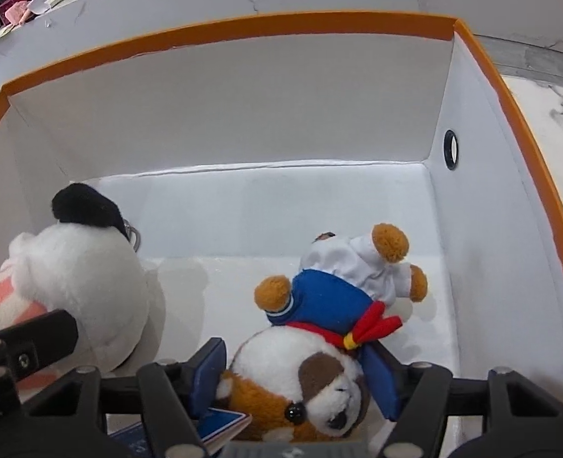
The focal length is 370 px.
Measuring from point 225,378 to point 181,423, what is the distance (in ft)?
0.21

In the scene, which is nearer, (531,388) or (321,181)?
(531,388)

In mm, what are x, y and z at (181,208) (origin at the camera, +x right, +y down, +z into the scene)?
(-68, -15, 249)

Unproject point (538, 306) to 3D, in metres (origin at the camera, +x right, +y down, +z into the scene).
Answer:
(0.084, 0.024, 0.099)

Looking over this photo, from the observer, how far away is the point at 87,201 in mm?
154

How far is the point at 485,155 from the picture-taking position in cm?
14.5

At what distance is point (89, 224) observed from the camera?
15.7cm

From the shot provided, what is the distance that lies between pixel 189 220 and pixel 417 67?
0.17 meters

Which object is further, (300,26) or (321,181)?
(321,181)

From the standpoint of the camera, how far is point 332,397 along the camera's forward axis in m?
0.12

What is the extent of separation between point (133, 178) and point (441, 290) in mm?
230

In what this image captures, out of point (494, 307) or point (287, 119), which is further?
point (287, 119)

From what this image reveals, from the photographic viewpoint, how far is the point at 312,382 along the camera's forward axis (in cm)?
12.2

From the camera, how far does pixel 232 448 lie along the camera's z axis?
5.5 cm

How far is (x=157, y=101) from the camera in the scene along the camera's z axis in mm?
210

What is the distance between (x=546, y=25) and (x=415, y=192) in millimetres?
1361

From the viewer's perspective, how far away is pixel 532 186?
0.342 feet
